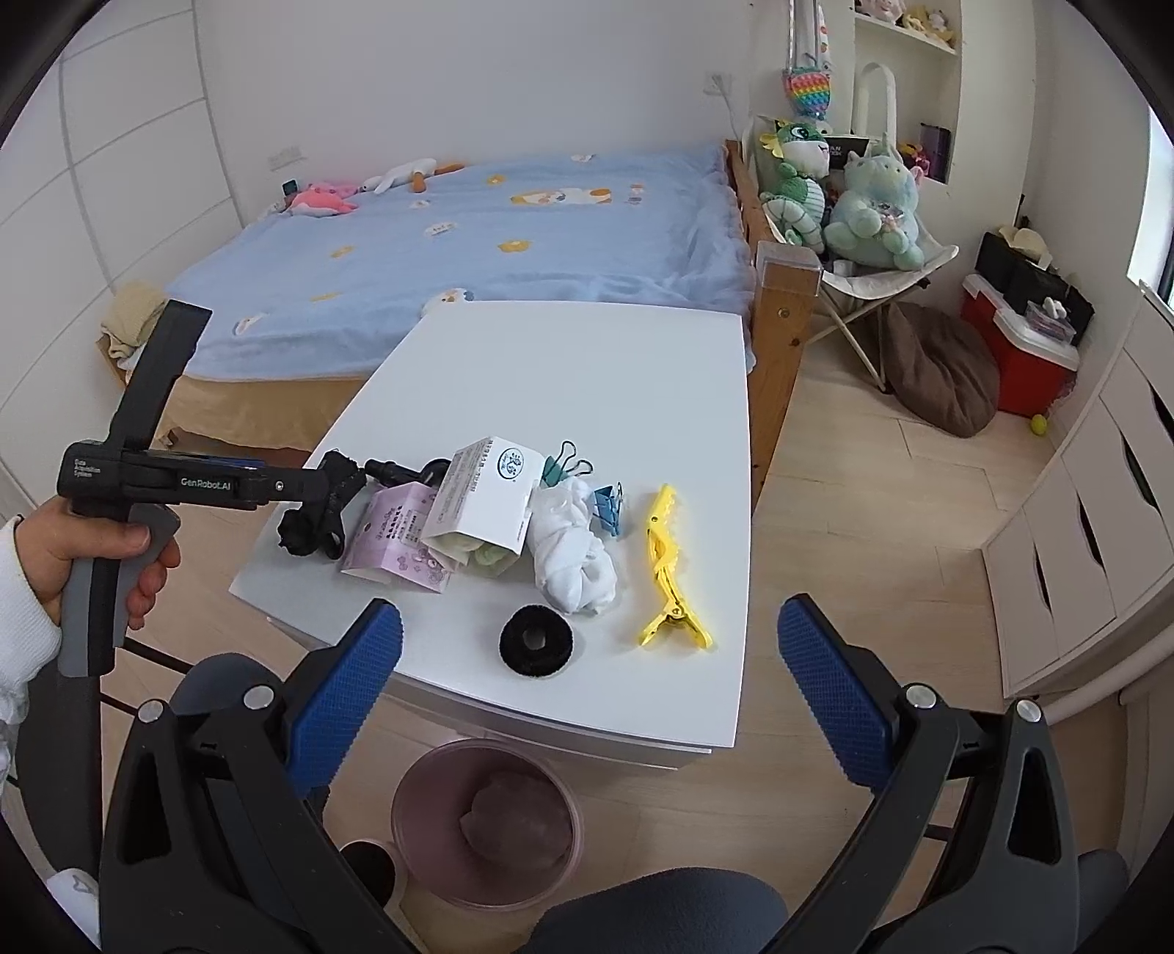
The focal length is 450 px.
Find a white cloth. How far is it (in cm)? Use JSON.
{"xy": [572, 564], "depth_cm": 21.8}
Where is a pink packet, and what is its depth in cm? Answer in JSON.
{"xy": [385, 548], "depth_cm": 24.3}
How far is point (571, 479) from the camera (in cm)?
25.2
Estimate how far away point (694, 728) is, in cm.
18.9
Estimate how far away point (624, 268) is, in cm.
65.5
